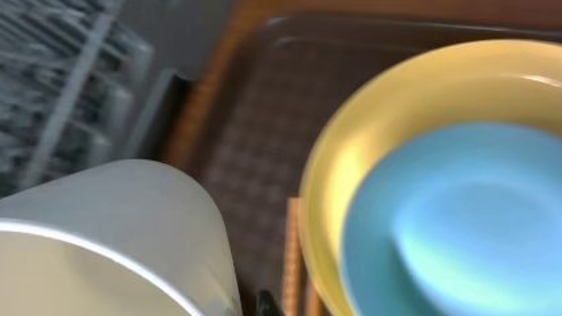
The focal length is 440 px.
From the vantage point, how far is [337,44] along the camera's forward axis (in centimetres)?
32.3

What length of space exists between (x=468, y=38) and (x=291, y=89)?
11.9cm

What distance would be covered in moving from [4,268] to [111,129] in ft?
0.760

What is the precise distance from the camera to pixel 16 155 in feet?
1.431

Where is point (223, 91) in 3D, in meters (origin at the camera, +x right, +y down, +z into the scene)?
(-0.048, -0.054, 0.356)

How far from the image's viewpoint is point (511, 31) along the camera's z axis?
0.271 m

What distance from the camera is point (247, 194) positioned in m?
0.314

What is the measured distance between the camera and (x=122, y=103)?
323 mm

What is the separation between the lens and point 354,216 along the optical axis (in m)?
0.226

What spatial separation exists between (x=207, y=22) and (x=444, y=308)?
0.282 m

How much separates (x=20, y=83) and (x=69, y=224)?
508 millimetres

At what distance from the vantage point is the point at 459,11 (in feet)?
0.964

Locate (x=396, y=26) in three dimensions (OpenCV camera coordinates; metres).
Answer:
(0.077, -0.089, 0.304)

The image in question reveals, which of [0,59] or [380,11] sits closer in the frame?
[380,11]

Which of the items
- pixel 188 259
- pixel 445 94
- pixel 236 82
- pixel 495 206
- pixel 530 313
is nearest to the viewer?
pixel 188 259

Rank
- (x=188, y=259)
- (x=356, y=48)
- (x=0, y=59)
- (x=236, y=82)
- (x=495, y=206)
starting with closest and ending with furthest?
1. (x=188, y=259)
2. (x=495, y=206)
3. (x=356, y=48)
4. (x=236, y=82)
5. (x=0, y=59)

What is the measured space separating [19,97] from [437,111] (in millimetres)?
446

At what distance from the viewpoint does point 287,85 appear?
1.084ft

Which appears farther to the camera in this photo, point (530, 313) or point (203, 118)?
point (203, 118)

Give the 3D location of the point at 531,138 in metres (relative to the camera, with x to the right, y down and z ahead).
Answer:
(0.118, -0.009, 0.219)

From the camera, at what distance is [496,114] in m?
0.254

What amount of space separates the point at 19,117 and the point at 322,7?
0.352 m

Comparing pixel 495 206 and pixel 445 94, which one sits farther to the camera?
pixel 445 94
